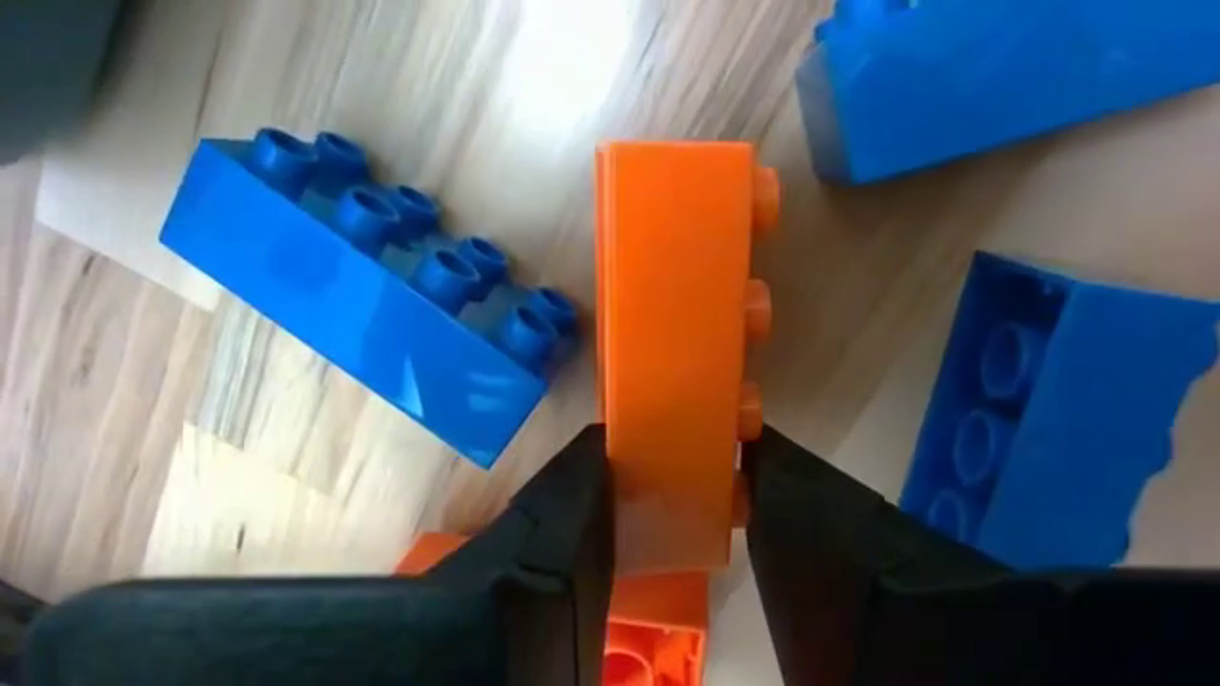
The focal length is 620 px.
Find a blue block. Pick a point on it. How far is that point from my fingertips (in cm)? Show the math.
Where the fingertips would meet: at (673, 457), depth ≈ 11.0 cm
Blue block: at (325, 244), depth ≈ 9.5 cm
Ahead = object depth − fingertip depth = 9.5 − 11.0 = -1.5 cm
Right of the fingertips ≈ -5.5 cm
Down from the fingertips ≈ -3.5 cm
Straight-line distance = √(ahead² + right² + down²) = √((-1.5)² + (-5.5)² + (-3.5)²) = 6.7 cm
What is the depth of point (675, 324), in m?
0.085
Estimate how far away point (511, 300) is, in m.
0.118
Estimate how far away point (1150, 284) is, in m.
0.115
